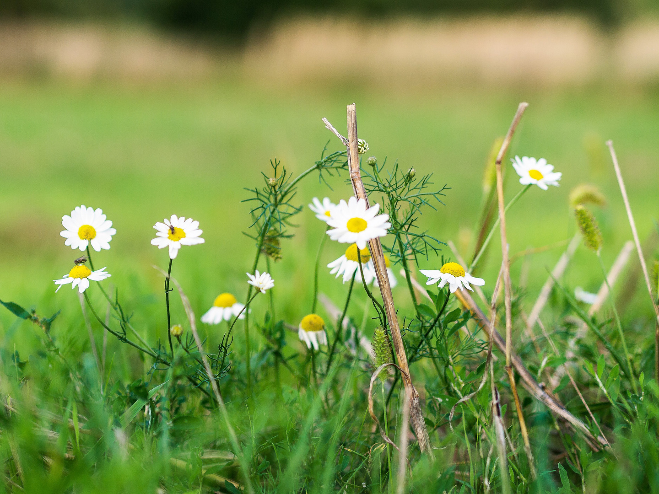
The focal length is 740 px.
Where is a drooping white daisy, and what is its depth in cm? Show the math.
Pixel: (452, 277)
Edges: (421, 272), (484, 282)
Size in the image = √((484 − 421)² + (282 − 272)²) = 64 px
True size ≈ 3.5 cm
Depth = focal length × true size ÷ size in the image = 740 × 3.5 ÷ 64 = 40.5 cm
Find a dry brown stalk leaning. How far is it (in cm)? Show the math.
Pixel: (509, 287)
Edges: (519, 104), (532, 474)
Size in the image = √((532 − 519)² + (474 − 104)²) = 370 px
True size ≈ 20.8 cm
Depth = focal length × true size ÷ size in the image = 740 × 20.8 ÷ 370 = 41.6 cm
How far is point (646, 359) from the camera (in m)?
0.510
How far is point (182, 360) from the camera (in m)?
0.445
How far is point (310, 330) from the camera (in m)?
0.467
